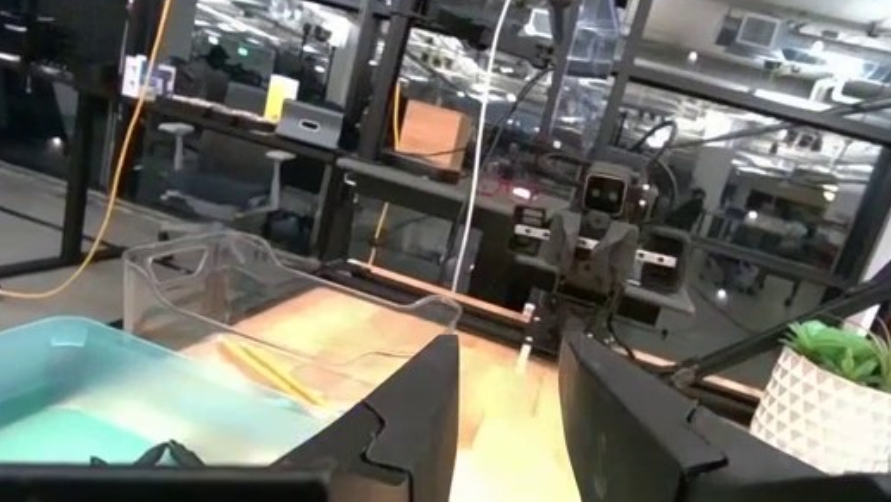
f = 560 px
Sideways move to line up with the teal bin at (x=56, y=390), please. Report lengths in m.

Left: 0.298 m.

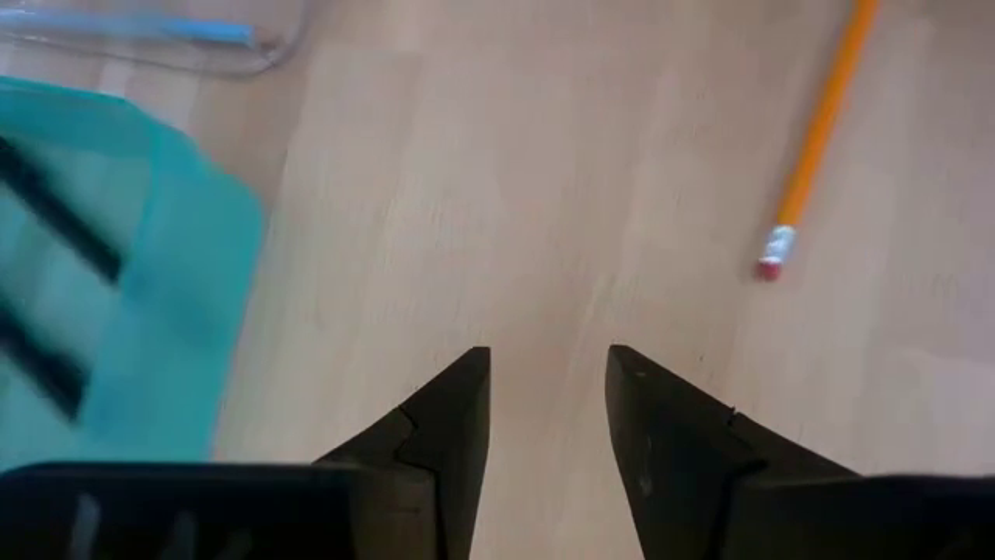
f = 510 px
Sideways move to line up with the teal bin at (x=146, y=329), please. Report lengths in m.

Left: 0.119 m.

